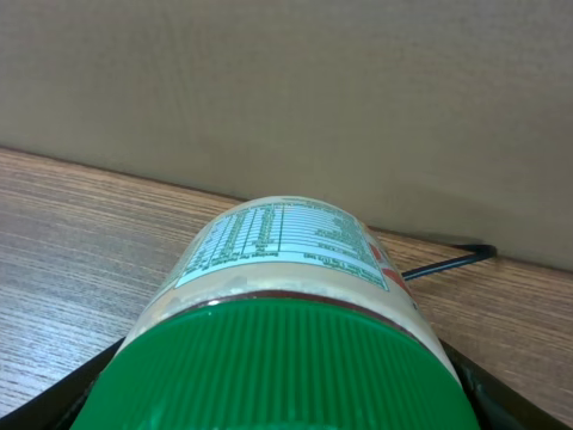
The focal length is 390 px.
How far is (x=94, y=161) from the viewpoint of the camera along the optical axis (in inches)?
11.52

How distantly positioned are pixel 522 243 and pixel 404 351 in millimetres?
213

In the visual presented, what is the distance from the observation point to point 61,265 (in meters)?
0.252

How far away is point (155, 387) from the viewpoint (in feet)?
0.171

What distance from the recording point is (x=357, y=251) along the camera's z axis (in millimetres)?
85

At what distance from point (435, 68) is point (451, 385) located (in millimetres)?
128

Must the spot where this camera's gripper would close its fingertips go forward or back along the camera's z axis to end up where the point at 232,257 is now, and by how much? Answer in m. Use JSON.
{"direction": "back", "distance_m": 0.018}

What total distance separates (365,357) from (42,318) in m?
0.243

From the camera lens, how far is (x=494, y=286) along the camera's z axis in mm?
243

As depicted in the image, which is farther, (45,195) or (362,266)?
(45,195)

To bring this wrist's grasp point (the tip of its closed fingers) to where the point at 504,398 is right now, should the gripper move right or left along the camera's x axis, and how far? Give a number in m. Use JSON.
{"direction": "right", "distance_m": 0.038}

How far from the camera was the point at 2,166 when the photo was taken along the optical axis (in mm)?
294

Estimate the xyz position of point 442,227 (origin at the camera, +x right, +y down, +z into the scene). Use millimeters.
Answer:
(97, 8, 243)

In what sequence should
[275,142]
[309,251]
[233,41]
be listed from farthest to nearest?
[275,142], [233,41], [309,251]

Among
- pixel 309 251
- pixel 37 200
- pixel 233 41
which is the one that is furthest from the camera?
pixel 37 200

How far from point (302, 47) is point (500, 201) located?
133 mm

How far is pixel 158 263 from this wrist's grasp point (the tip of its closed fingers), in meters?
0.177

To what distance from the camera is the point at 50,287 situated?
24.4 centimetres

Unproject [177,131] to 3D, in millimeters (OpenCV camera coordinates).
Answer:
(-66, -50, 234)

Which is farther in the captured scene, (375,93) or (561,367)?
(561,367)

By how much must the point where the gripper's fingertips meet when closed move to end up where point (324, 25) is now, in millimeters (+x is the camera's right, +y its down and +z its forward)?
(16, -109, 56)

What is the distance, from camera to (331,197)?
0.821 feet

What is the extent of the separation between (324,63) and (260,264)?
12.1 centimetres

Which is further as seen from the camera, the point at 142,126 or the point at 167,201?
the point at 167,201

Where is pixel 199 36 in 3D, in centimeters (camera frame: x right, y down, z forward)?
(-3.9, -7.9, 17.1)

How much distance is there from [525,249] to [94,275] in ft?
0.893

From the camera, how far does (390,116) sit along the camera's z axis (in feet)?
0.590
